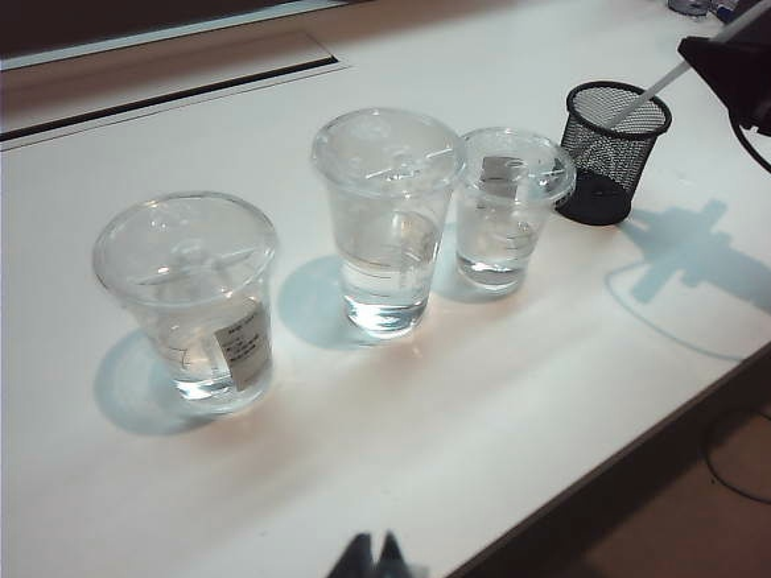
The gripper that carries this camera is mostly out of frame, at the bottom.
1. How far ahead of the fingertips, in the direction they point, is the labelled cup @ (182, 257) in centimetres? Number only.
23
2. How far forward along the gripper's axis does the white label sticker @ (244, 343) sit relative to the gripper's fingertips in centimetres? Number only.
24
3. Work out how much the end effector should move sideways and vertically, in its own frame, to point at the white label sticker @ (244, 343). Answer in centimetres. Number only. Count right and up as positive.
(-11, -11)
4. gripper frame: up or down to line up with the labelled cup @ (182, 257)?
down
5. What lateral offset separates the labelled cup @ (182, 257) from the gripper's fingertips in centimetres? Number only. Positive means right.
-13
